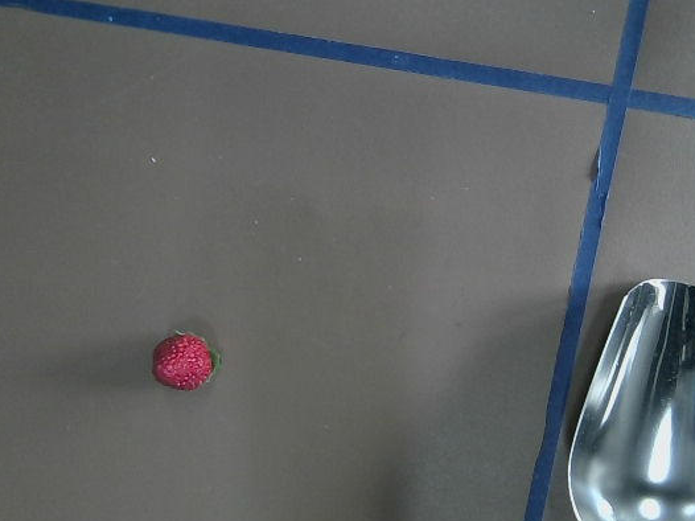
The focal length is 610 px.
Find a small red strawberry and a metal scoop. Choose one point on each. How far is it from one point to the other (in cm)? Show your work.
Small red strawberry: at (186, 364), depth ≈ 33.5 cm
Metal scoop: at (669, 463), depth ≈ 31.7 cm
Difference in the image plane ≈ 26.2 cm
Depth difference = 33.5 - 31.7 = 1.8 cm
Distance = √(difference in the image plane² + depth difference²) = √(26.2² + 1.8²) = 26.3 cm
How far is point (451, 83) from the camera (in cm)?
33.4
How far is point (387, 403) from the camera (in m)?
0.352
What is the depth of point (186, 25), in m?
0.341
